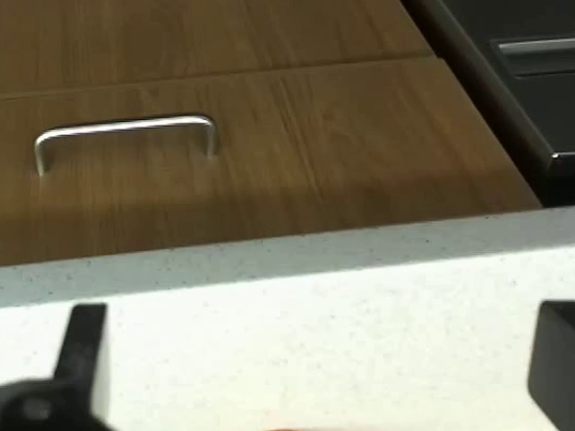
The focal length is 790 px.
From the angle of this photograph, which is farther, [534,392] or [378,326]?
[378,326]

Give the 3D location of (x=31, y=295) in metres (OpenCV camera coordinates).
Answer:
(-0.122, 0.038, 0.361)

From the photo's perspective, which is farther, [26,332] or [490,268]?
[490,268]

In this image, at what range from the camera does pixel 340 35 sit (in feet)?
1.889

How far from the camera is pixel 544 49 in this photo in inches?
21.68

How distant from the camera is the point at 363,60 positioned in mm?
556

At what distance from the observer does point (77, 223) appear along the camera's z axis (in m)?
0.423

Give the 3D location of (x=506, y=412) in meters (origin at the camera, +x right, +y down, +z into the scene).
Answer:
(0.129, 0.119, 0.497)

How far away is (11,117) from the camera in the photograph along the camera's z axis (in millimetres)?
482

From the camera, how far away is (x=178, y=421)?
0.438m

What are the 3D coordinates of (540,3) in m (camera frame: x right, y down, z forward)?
(0.174, -0.149, 0.593)

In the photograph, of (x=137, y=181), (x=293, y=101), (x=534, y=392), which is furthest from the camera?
(x=293, y=101)

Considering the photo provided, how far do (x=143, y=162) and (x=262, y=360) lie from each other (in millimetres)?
138

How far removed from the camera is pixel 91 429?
0.107m

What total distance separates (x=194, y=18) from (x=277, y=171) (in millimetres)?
177

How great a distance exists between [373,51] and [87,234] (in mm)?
254

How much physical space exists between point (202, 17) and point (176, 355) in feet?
0.938

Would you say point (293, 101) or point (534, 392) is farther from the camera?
point (293, 101)

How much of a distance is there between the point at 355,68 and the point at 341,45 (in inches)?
1.11

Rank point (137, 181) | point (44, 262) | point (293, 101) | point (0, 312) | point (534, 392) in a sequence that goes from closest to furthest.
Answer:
1. point (534, 392)
2. point (0, 312)
3. point (44, 262)
4. point (137, 181)
5. point (293, 101)

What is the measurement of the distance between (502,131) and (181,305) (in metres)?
0.237

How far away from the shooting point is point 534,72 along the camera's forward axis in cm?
52.7

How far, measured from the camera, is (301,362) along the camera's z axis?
1.401ft
